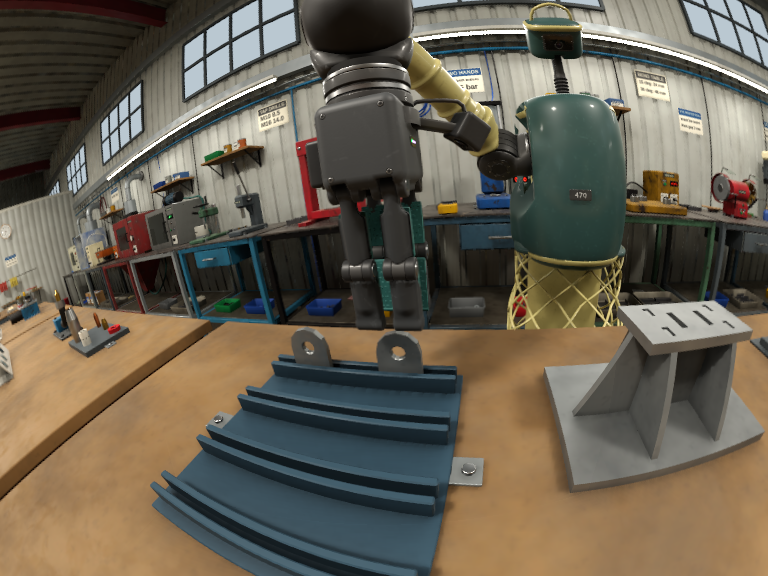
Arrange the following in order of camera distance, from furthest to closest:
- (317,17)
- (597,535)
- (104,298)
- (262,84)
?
(104,298)
(262,84)
(317,17)
(597,535)

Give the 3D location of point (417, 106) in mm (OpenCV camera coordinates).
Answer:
(251, -1362, 1971)

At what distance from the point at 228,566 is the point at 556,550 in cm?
19.0

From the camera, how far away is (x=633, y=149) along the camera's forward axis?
1576 mm

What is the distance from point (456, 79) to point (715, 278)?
227.4 centimetres

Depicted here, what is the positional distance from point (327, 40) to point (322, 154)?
87mm

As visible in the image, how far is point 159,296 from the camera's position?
10.744 ft

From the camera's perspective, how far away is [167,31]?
2.155 meters

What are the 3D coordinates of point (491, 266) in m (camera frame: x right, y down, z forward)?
(0.843, -0.169, 2.258)

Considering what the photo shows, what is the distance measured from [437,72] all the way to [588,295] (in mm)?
890

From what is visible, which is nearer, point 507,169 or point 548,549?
point 548,549

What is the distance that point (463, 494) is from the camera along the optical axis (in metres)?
0.156

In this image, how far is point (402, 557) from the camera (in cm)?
11.7

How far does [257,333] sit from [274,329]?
0.027 metres

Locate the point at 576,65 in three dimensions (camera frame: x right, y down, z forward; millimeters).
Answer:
(1439, -1663, 1487)

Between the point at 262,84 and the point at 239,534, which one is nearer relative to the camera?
the point at 239,534

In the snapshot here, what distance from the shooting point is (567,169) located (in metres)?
0.616

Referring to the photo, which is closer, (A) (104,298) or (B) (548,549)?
(B) (548,549)

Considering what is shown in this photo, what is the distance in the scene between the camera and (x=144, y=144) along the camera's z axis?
273.1 centimetres

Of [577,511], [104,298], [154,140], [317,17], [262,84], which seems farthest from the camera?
[104,298]

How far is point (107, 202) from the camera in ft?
11.412

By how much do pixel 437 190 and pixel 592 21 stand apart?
2029 mm

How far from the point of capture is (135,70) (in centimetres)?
238.0
